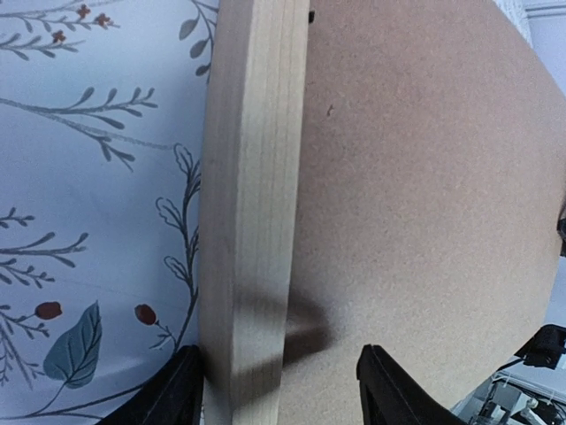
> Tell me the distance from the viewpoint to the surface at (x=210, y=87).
84 millimetres.
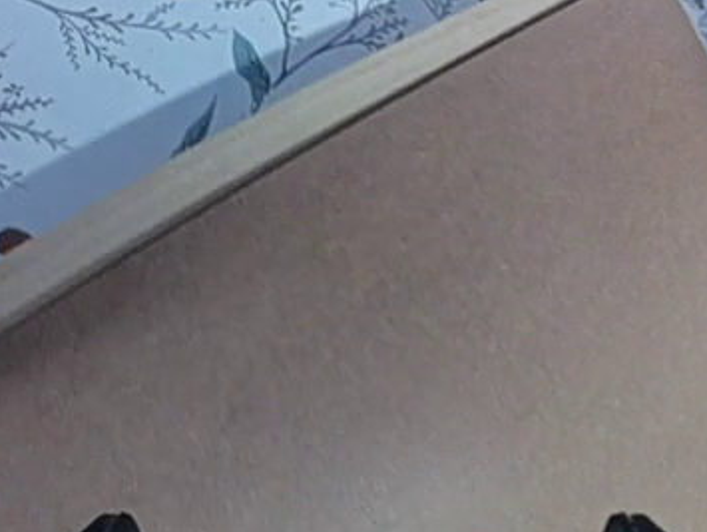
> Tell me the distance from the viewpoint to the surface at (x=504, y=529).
234 millimetres.
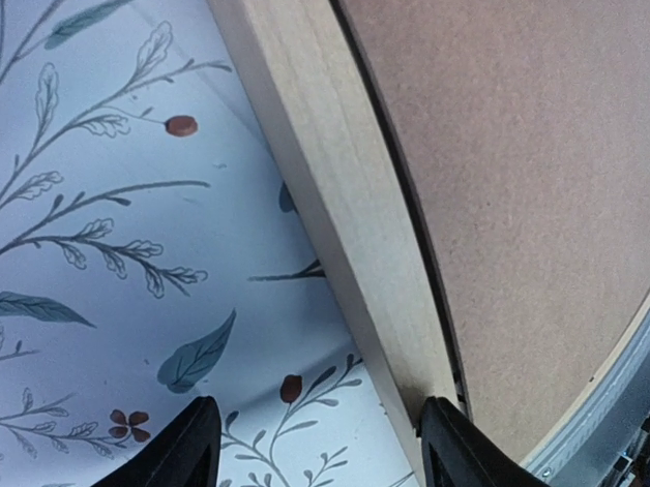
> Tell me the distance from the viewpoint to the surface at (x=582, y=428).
232 millimetres.
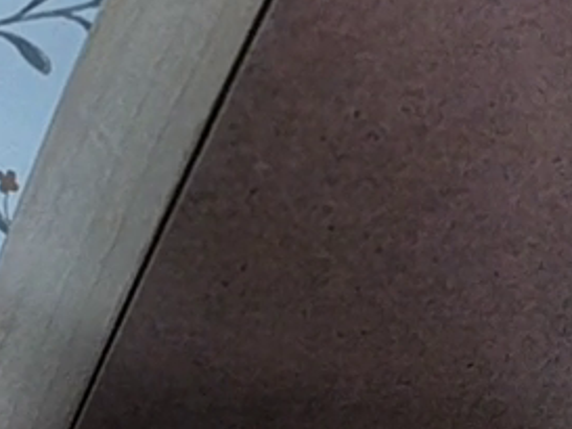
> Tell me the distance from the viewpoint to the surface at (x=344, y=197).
85 millimetres.
